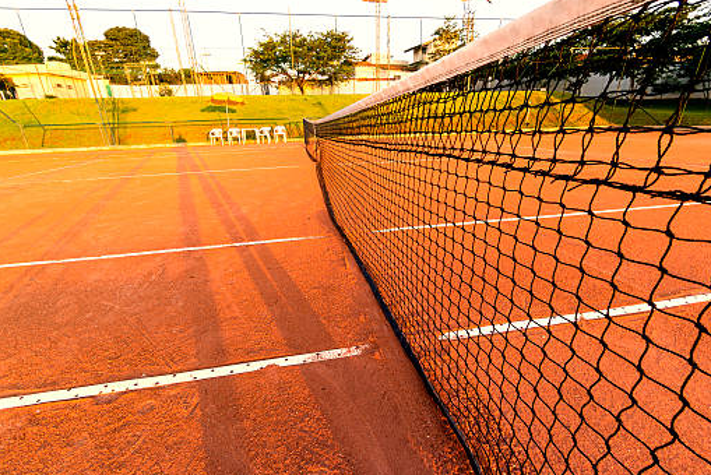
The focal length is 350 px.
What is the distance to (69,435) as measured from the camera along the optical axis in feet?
7.50

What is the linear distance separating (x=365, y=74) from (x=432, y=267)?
56194mm

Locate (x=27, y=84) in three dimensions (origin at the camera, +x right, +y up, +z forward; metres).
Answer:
(-37.54, 17.52, 38.45)

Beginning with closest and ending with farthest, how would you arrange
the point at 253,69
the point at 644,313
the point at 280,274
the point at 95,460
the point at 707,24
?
the point at 707,24 → the point at 95,460 → the point at 644,313 → the point at 280,274 → the point at 253,69

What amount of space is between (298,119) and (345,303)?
26118 mm

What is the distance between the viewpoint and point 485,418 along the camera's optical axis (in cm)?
228

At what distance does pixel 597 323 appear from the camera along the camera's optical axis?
316 cm

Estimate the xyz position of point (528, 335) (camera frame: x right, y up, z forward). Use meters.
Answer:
(1.43, -0.81, 3.01)

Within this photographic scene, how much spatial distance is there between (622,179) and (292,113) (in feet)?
79.1

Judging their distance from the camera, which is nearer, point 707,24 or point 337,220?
point 707,24

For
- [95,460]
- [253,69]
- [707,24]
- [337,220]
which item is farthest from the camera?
[253,69]

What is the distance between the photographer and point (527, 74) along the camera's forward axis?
2121 mm

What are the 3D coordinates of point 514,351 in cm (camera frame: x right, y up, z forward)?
(124, -88, 286)

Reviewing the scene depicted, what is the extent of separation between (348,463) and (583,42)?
266 cm

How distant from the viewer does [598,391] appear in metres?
2.47

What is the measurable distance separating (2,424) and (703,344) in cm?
509

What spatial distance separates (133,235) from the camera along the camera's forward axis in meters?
5.67

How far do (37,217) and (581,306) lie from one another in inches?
362

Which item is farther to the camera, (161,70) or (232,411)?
(161,70)

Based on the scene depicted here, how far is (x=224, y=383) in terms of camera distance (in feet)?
8.69

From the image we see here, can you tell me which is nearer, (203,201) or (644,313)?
(644,313)

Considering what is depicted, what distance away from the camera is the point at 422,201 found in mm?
7194

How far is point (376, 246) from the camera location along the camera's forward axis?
195 inches
